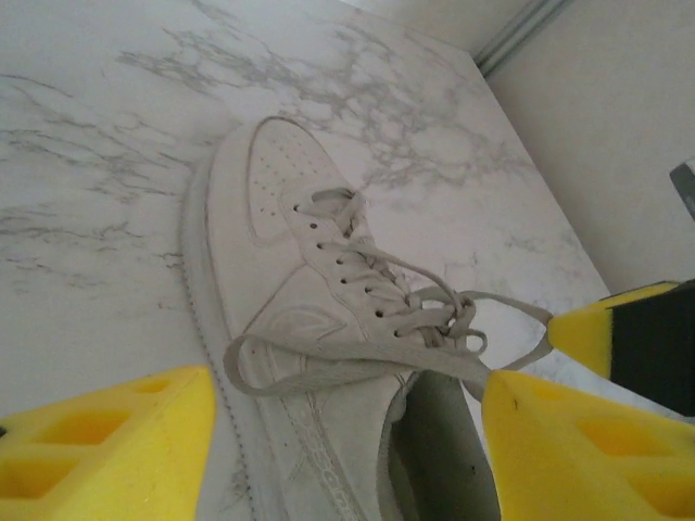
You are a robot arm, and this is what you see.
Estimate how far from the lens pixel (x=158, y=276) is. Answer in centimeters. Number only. 22.8
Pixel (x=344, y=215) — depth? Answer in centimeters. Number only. 22.3
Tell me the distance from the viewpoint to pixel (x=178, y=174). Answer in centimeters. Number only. 26.4
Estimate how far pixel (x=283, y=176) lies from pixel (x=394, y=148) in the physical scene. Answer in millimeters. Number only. 217
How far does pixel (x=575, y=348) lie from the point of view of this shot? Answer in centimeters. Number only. 21.8
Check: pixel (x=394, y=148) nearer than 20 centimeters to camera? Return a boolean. False
